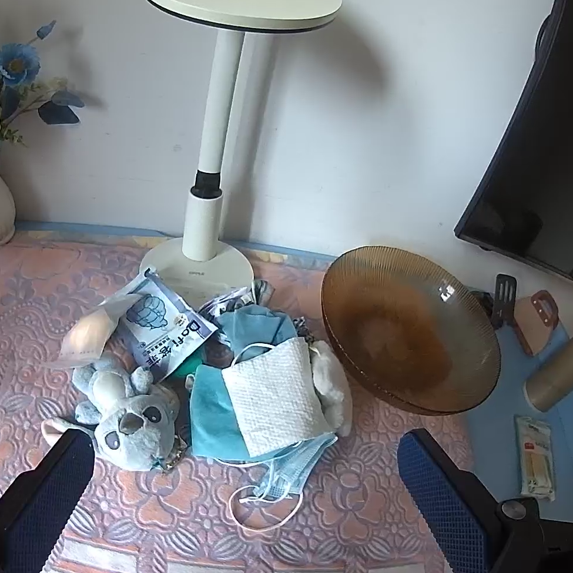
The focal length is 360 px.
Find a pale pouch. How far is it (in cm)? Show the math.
Pixel: (273, 398)
Endpoints: (233, 407), (312, 382)
Apparent size = sqrt((312 - 233)^2 + (407 - 382)^2) = 83 px
Physical size ≈ 7.7 cm
Depth = focal length * physical size / apparent size = 360 * 7.7 / 83 = 33.4 cm
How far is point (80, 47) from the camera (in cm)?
32.7
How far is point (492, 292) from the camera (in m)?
0.609
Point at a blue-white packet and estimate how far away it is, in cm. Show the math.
Pixel: (162, 331)
Endpoints: (128, 349), (180, 297)
Apparent size = sqrt((180 - 128)^2 + (349 - 297)^2) = 74 px
Physical size ≈ 8.3 cm
Depth = focal length * physical size / apparent size = 360 * 8.3 / 74 = 40.4 cm
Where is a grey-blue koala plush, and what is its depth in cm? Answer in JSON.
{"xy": [126, 414], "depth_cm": 30.6}
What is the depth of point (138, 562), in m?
0.268
